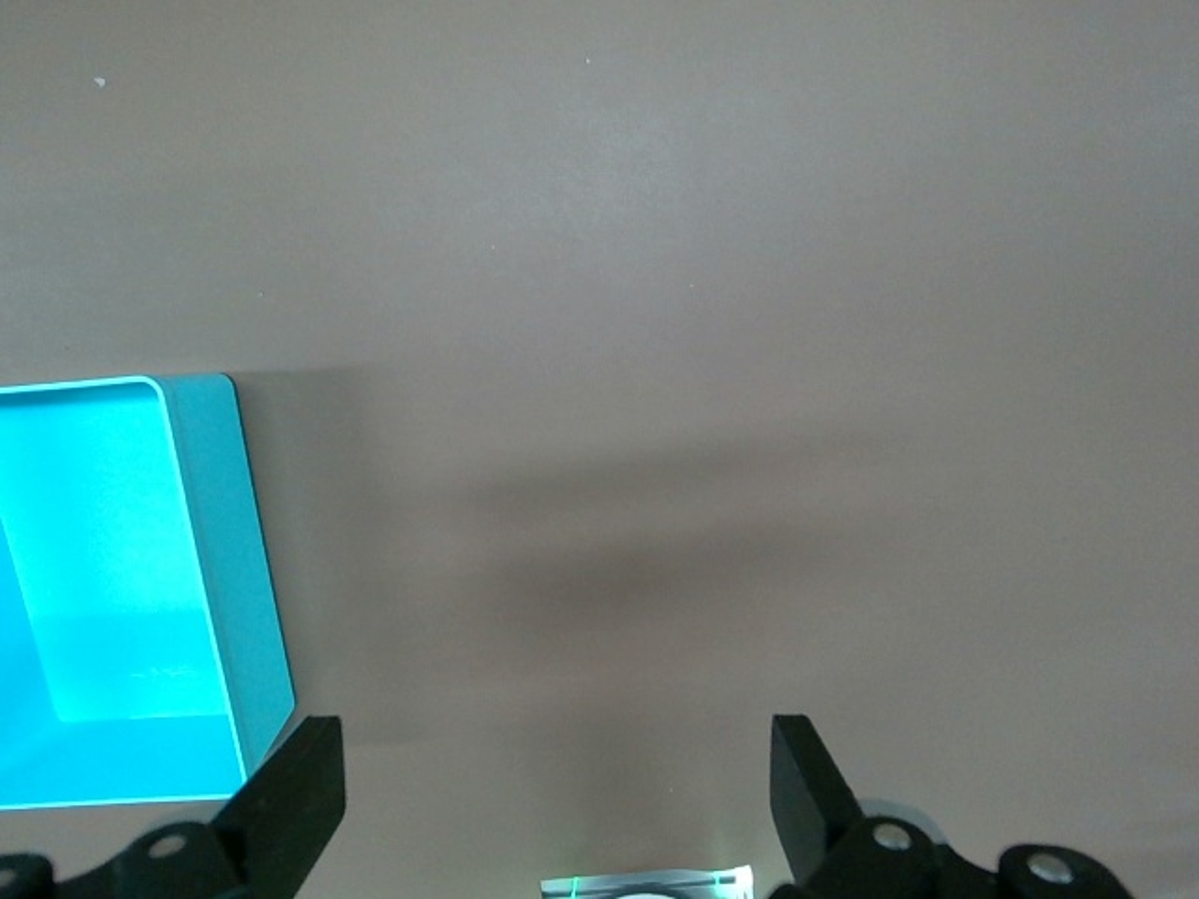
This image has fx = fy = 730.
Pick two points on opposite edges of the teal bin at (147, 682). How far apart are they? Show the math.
Real size: about 32.9 cm
Edge pixels: (137, 376), (148, 800)
Apparent size = sqrt((148 - 137)^2 + (800 - 376)^2) = 424 px
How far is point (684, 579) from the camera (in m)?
0.60
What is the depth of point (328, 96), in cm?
51.5
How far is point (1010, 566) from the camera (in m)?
0.58
